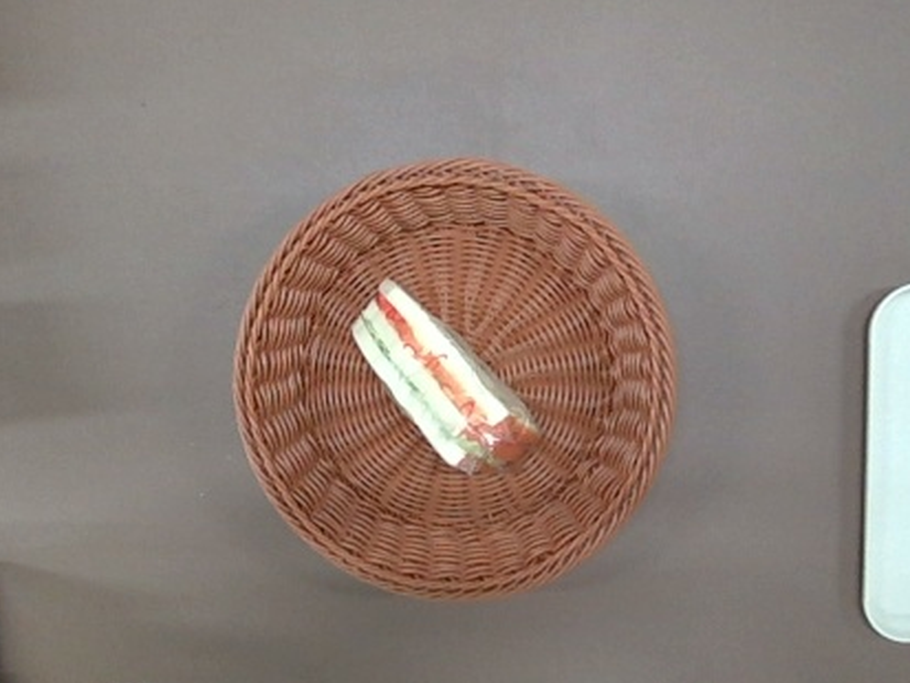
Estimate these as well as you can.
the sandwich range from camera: 51.6 centimetres
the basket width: 29.2 centimetres
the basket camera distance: 60.6 centimetres
